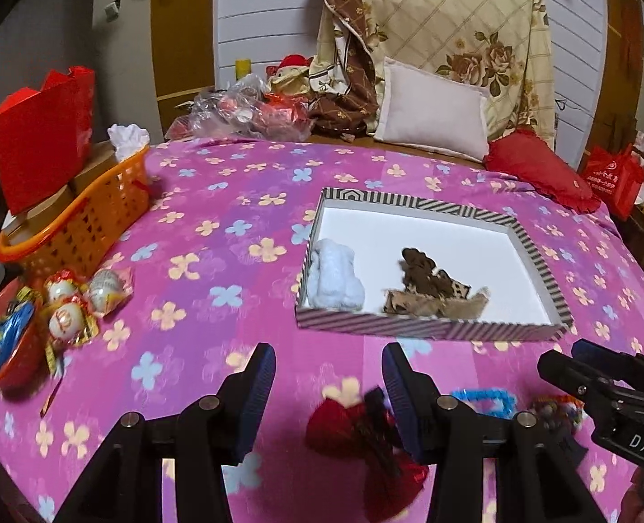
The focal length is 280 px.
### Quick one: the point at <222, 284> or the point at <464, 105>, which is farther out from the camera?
the point at <464, 105>

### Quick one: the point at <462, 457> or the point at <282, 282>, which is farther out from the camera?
the point at <282, 282>

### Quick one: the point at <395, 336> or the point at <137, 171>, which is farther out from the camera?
the point at <137, 171>

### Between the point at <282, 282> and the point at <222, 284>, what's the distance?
7.1 cm

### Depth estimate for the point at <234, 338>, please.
25.7 cm

